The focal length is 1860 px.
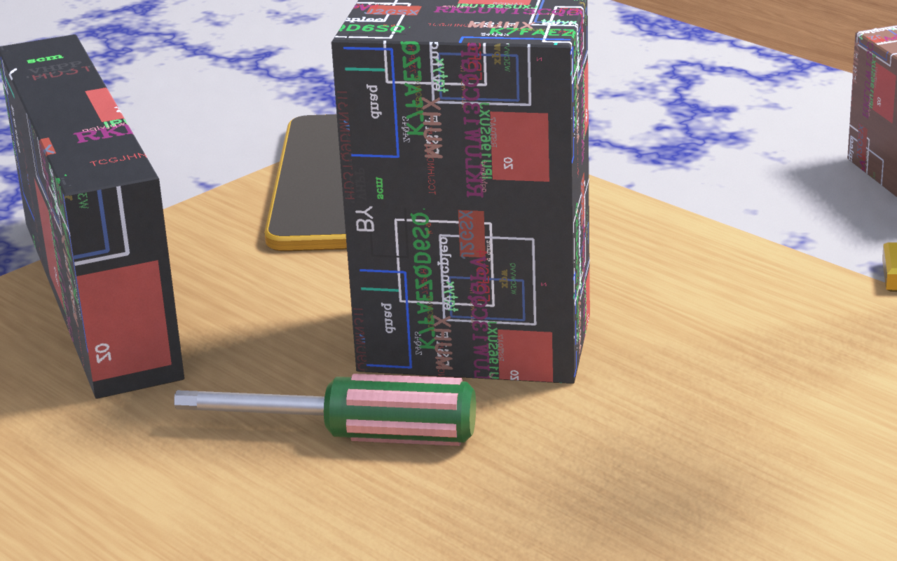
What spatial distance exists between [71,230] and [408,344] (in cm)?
14.9

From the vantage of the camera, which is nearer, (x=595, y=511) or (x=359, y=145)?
(x=595, y=511)

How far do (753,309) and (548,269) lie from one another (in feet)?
0.405

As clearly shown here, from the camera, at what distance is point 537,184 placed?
745 millimetres

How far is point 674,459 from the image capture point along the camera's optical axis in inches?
28.86

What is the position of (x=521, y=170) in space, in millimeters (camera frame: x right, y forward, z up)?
(29, 743, 44)

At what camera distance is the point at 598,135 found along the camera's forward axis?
1.017 m

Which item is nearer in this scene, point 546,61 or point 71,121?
point 546,61

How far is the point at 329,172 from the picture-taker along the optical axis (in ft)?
3.176

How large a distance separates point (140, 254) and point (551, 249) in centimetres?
17.0

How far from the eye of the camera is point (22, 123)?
85.5 cm

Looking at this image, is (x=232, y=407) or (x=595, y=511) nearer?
(x=595, y=511)

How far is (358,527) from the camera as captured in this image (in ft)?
2.301

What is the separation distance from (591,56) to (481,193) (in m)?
0.390

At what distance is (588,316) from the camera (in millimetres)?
830

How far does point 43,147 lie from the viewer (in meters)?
0.790

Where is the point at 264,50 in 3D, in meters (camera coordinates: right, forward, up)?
(-0.114, 1.153, 0.143)
